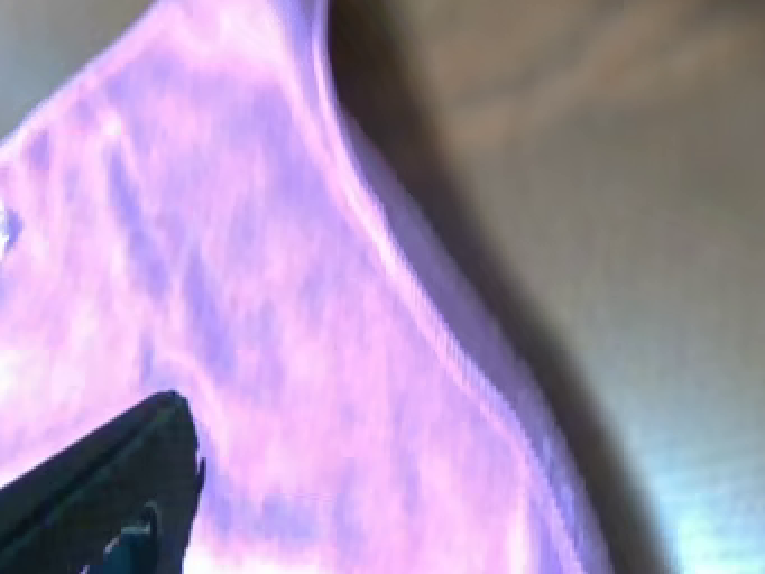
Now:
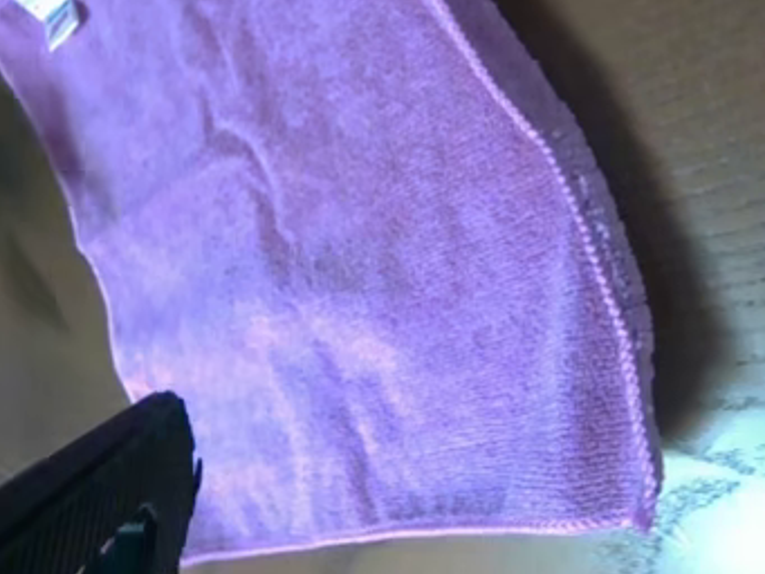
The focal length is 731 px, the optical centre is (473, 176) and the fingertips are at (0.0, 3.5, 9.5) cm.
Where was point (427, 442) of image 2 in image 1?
out of view
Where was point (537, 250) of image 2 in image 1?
[496, 499]
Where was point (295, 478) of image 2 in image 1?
out of view
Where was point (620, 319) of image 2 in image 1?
out of view
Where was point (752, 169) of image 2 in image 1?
[697, 426]
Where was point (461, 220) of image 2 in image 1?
[419, 466]
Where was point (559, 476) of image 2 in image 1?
out of view
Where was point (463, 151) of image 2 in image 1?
[422, 396]
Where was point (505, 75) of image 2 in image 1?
[464, 327]
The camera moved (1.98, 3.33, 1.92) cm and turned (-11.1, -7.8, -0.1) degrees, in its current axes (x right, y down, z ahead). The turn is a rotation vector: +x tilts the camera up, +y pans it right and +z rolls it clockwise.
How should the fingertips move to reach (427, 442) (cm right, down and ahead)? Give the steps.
Match in image 1: out of view, so can't triangulate
Depth ≈ 24.9 cm
Right of the camera = (x - centre x) × depth / focal length = (427 - 473) × 24.9 / 731 = -1.6 cm
Down from the camera = (y - centre y) × depth / focal length = (442 - 176) × 24.9 / 731 = 9.1 cm
From the fingertips = (right, down, depth) - fingertips = (-1.6, 9.1, 24.9) - (0.0, 3.5, 9.5) = (-1.6, 5.6, 15.4) cm
Between the fingers? no
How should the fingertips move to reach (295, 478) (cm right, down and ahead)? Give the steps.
Match in image 1: out of view, so can't triangulate
Depth ≈ 29.4 cm
Right of the camera ≈ -7.2 cm
Down from the camera ≈ 12.3 cm
From the fingertips = (right, down, depth) - fingertips = (-7.2, 12.3, 29.4) - (0.0, 3.5, 9.5) = (-7.2, 8.8, 19.9) cm
Between the fingers? no
